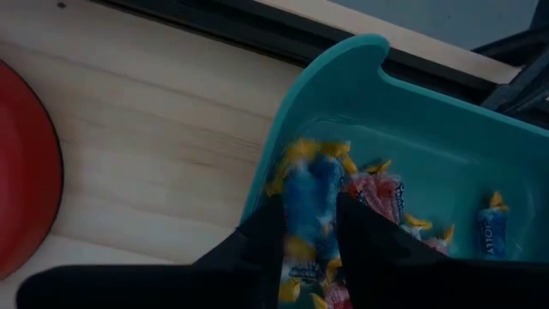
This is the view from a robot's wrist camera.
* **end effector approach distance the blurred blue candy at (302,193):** 1.2 inches.
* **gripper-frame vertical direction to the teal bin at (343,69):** Up.
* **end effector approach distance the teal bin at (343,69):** 0.4 inches.
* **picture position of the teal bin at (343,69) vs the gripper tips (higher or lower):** Higher.
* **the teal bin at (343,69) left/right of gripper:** Right.
